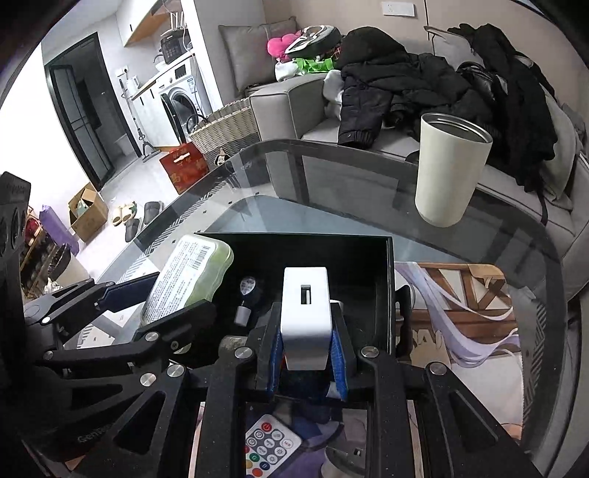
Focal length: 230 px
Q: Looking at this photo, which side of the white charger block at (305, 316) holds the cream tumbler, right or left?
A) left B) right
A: B)
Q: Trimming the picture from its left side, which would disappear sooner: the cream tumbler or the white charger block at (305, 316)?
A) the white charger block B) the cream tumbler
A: A)
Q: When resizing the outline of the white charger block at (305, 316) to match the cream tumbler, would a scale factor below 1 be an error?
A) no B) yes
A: B)
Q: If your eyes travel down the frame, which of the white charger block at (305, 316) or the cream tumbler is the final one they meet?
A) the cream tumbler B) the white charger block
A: B)
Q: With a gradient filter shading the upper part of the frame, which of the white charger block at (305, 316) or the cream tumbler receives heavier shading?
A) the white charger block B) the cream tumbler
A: B)
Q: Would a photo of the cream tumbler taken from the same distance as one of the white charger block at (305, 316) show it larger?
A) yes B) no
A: A)
